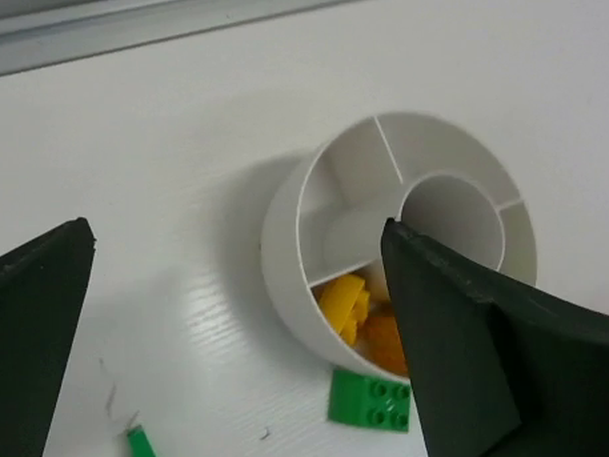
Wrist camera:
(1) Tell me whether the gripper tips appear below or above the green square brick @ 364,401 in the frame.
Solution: The gripper tips appear above the green square brick @ 364,401 in the frame.
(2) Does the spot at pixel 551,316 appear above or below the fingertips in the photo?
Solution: In the photo, the spot at pixel 551,316 is below the fingertips.
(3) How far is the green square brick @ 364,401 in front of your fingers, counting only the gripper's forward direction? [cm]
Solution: Around 1.5 cm forward.
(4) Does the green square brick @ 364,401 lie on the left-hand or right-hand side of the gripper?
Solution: Right, I think.
